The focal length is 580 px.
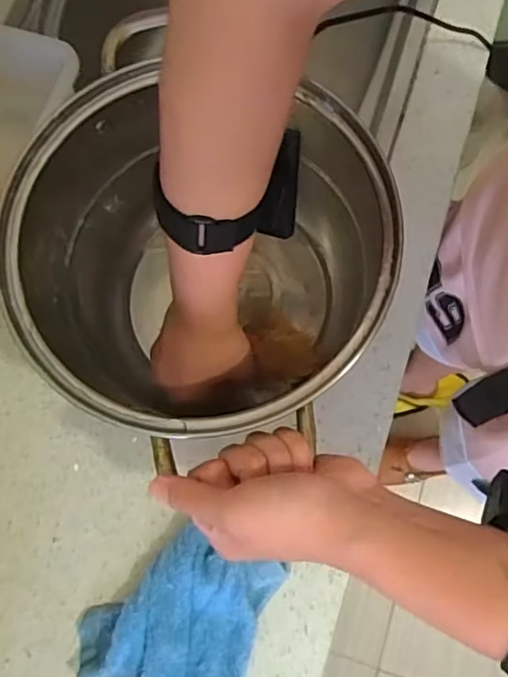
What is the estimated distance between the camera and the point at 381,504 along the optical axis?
30.0cm

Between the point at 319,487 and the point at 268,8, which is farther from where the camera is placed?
the point at 319,487

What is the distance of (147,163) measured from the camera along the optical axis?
47.3 centimetres

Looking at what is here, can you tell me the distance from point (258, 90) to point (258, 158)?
0.044 metres

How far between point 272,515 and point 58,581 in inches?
10.96

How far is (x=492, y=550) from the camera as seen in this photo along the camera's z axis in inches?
10.93

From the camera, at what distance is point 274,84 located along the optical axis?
25.8 cm

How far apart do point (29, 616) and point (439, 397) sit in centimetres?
89.8

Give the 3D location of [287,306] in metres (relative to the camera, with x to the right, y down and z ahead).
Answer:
(0.032, -0.031, 0.527)

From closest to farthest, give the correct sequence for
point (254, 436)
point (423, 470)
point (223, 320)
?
point (254, 436), point (223, 320), point (423, 470)

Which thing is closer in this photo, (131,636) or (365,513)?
(365,513)

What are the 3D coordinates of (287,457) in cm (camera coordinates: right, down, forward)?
(1.9, 6.5, 32.4)

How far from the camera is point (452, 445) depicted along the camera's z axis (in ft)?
2.306

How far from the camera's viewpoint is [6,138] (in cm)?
56.9

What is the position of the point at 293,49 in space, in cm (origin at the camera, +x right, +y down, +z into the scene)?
(1.8, -12.6, 24.3)

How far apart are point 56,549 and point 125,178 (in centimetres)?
30.9

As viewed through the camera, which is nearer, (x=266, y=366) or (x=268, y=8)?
(x=268, y=8)

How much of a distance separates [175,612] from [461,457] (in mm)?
368

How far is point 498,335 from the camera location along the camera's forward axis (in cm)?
41.8

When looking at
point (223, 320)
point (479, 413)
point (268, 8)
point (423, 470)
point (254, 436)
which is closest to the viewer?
point (268, 8)

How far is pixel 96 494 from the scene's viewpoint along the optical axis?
50.3cm

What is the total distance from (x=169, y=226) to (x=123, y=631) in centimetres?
31.6

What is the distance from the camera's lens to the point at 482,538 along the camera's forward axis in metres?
0.285
